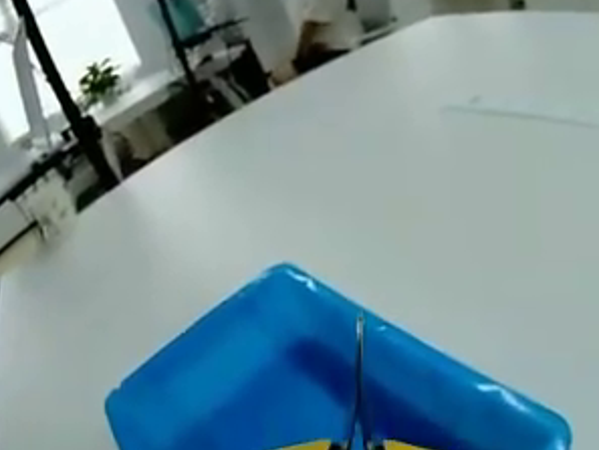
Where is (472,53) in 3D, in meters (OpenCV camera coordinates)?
(0.277, -0.285, 0.617)

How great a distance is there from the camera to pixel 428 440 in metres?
0.16

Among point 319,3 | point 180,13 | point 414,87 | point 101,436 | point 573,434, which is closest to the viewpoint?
point 573,434

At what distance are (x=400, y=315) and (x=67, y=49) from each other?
4411 millimetres

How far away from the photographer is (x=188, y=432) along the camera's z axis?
0.21 meters

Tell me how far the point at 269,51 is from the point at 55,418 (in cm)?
468.9

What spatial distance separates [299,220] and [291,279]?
154mm

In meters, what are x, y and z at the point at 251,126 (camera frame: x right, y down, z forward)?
(-0.080, -0.158, 0.672)

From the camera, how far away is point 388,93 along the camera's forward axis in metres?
0.57

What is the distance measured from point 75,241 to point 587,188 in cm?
61.4

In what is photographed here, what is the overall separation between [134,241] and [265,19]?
450.4 centimetres

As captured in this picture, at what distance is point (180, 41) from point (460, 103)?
1588 mm

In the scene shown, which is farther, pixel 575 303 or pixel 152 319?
pixel 152 319

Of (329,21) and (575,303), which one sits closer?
(575,303)

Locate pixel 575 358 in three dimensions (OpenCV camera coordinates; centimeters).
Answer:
(12.9, 6.3, 16.4)

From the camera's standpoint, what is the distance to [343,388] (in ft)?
0.66

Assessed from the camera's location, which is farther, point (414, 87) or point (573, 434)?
point (414, 87)

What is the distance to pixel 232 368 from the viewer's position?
0.22m

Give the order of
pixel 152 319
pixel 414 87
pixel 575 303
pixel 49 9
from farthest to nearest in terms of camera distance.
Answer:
pixel 49 9 > pixel 414 87 > pixel 152 319 > pixel 575 303

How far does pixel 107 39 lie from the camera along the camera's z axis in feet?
12.11

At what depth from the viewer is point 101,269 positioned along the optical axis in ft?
1.45

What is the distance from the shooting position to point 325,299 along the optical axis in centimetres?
19.1

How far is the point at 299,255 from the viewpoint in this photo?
32.2 centimetres
